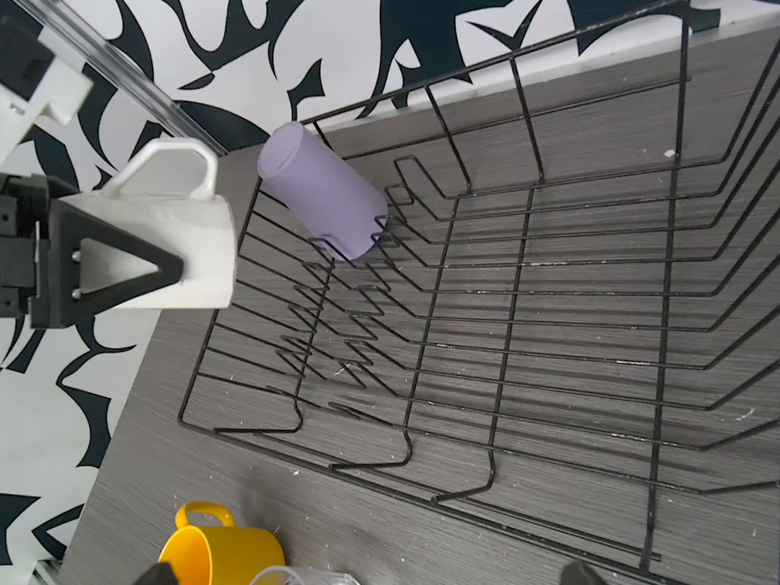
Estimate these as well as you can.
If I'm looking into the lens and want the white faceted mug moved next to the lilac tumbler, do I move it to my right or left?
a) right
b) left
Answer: b) left
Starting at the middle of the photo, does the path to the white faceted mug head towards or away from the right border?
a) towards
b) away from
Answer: b) away from
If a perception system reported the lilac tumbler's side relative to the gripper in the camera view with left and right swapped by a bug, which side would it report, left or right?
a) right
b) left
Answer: a) right
